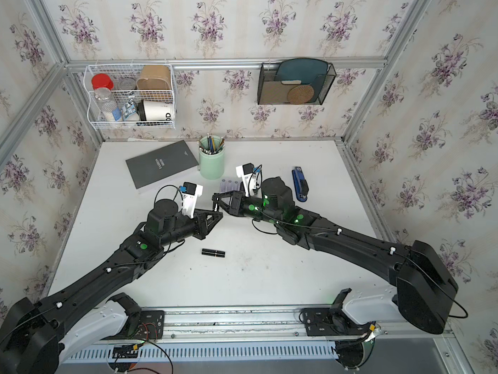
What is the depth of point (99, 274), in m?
0.499
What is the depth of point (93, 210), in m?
0.989
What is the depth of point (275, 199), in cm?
59.5
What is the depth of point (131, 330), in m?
0.664
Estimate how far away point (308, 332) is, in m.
0.733
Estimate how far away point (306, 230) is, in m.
0.574
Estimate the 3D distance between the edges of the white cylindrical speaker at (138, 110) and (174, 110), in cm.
12.8
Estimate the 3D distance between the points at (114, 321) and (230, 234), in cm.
45.0
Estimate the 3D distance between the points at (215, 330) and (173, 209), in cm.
40.8
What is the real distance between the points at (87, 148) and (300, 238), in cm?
99.0
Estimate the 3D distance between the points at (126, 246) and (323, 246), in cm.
42.6
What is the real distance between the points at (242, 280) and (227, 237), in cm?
15.0
